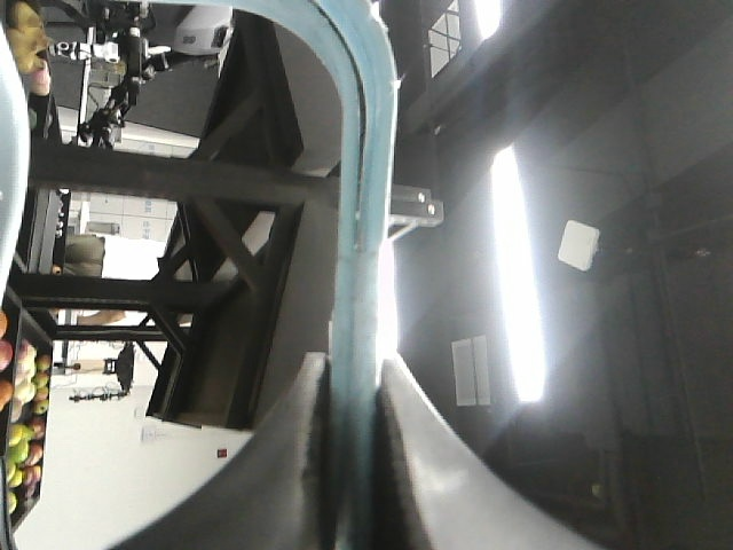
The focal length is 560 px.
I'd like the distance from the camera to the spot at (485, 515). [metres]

0.066 metres

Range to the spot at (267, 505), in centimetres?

6.6 centimetres

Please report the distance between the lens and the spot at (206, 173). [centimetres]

82.8 centimetres

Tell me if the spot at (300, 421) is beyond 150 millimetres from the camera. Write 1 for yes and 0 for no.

0

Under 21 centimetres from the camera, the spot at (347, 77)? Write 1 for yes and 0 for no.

1

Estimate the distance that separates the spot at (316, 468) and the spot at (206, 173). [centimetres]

79.3 centimetres

